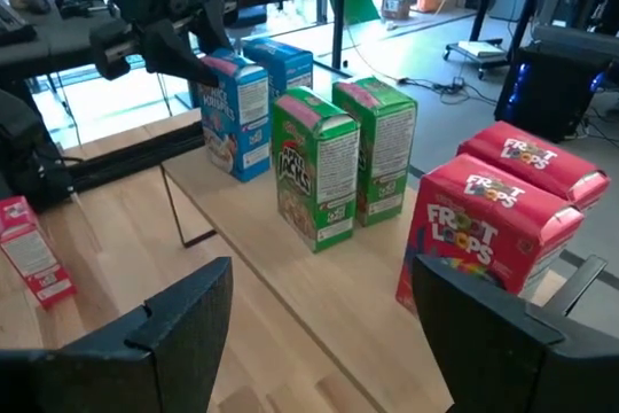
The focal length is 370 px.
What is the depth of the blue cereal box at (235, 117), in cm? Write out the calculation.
Physical size ≈ 13.3 cm
Edge pixels: (231, 52), (239, 179)
Size in pixels = √((239 − 231)² + (179 − 52)²) = 127 px
Distance from the camera = focal length × physical size / size in pixels = 370 × 13.3 / 127 = 38.7 cm
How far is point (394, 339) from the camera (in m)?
0.27
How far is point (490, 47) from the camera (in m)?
3.22
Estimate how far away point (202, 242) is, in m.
0.56
